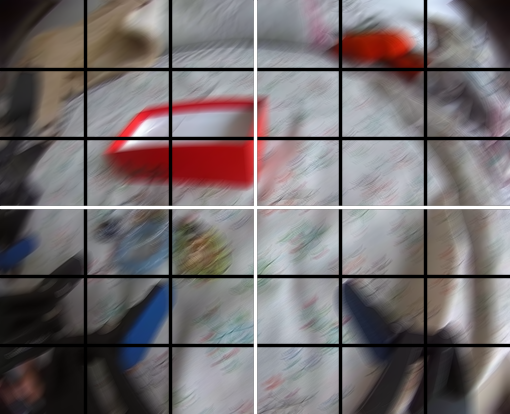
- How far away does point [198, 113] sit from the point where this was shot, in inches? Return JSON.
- {"value_in": 9.1}
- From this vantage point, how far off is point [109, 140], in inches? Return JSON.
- {"value_in": 11.3}
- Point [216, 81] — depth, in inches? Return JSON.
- {"value_in": 15.4}
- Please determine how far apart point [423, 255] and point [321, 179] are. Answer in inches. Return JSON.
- {"value_in": 6.0}
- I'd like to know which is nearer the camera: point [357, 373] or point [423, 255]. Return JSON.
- {"value": "point [357, 373]"}
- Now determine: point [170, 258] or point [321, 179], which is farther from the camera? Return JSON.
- {"value": "point [321, 179]"}
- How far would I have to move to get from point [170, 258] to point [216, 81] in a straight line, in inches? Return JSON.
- {"value_in": 15.9}
